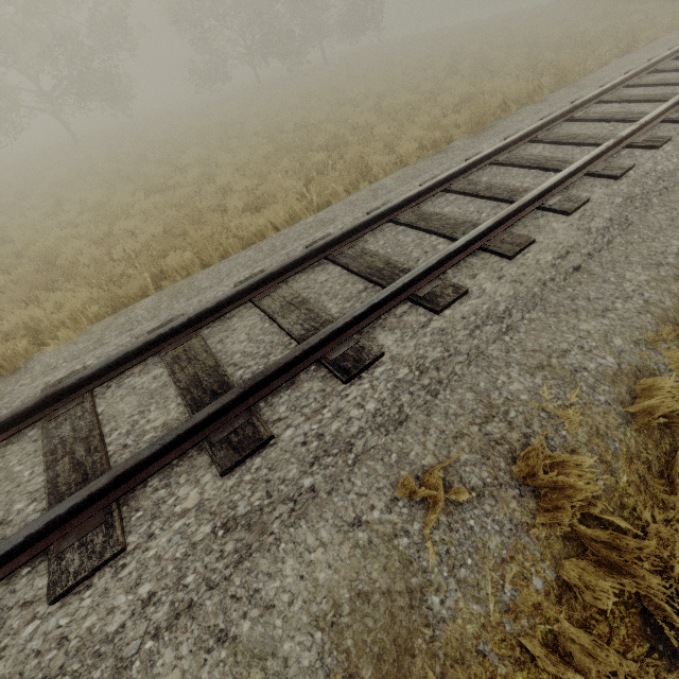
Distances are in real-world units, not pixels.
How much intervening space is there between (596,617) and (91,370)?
4648 millimetres

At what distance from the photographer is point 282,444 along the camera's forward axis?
2709mm

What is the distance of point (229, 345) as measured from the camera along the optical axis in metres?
3.78

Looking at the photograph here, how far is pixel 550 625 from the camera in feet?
6.68

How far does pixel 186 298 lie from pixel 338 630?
448 cm

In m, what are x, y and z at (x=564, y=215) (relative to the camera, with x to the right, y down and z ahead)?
(2.86, -1.57, 4.31)

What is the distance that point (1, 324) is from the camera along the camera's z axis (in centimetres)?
605

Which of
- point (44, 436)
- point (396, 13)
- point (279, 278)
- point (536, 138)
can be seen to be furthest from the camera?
point (396, 13)

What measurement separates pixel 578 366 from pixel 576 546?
138 centimetres

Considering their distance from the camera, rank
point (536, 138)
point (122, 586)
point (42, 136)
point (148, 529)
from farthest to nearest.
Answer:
1. point (42, 136)
2. point (536, 138)
3. point (148, 529)
4. point (122, 586)

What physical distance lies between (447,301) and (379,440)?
1.62 meters

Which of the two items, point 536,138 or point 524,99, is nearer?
point 536,138

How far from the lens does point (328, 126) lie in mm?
11609

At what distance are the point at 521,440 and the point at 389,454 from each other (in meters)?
0.97

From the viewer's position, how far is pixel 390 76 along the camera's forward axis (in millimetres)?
18469

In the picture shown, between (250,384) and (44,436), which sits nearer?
(250,384)

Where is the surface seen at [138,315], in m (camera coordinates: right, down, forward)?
(-2.95, -0.35, 4.98)

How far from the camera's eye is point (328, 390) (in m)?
3.01

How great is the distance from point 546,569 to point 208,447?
98.9 inches

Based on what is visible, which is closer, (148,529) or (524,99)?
(148,529)

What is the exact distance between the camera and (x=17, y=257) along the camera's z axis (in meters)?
9.35

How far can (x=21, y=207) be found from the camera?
1192 cm

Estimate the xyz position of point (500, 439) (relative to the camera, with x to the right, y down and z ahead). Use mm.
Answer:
(1202, 750, 2539)
